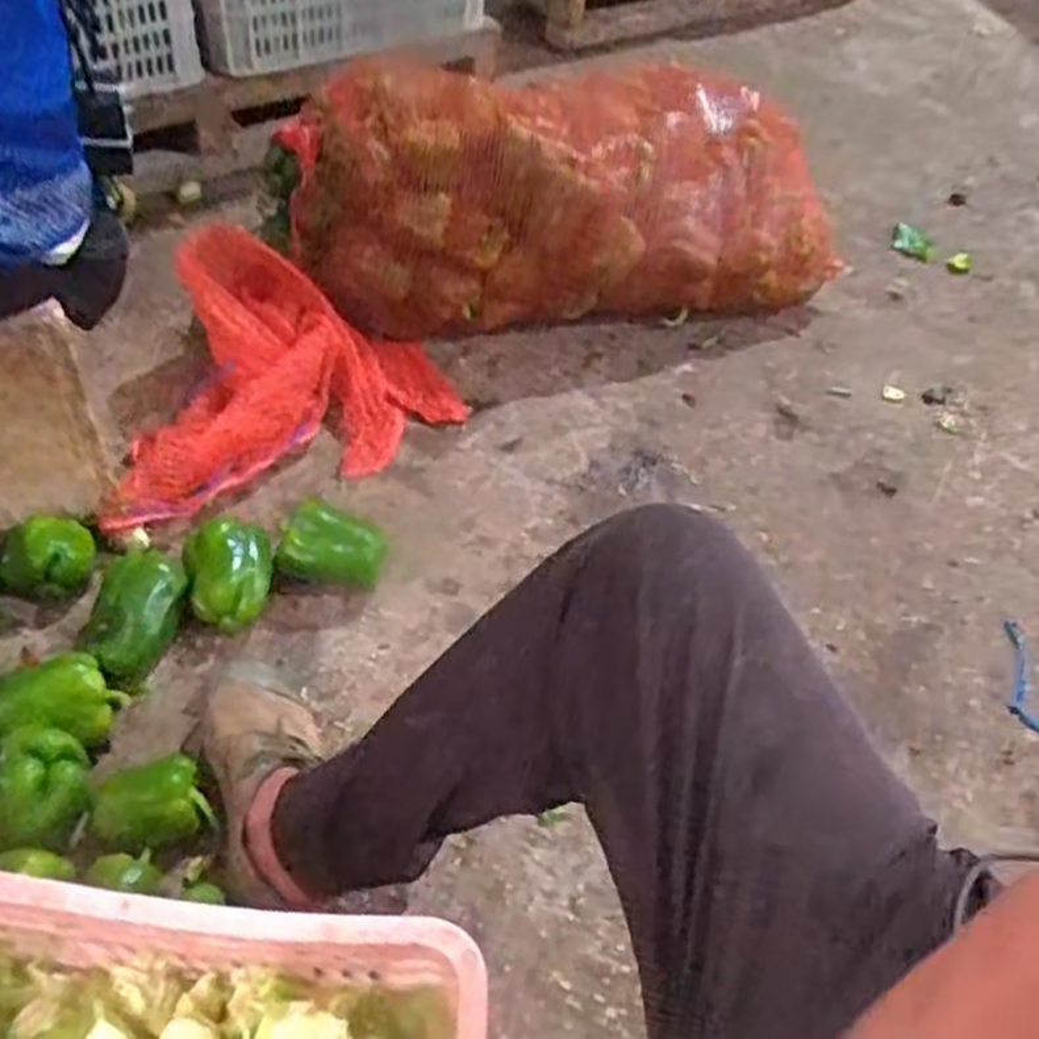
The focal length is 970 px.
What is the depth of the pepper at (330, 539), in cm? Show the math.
Opposite edges: (280, 530), (383, 565)
Actual size ~ 11.8 cm
Apparent size = sqrt((383 - 280)**2 + (565 - 530)**2) = 109 px
Depth = focal length * actual size / apparent size = 970 * 11.8 / 109 = 105.0 cm
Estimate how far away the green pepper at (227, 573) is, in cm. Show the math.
Opposite edges: (227, 515), (227, 633)
Actual size ~ 12.3 cm
Apparent size = 633 - 515 = 118 px
Depth = focal length * actual size / apparent size = 970 * 12.3 / 118 = 101.1 cm
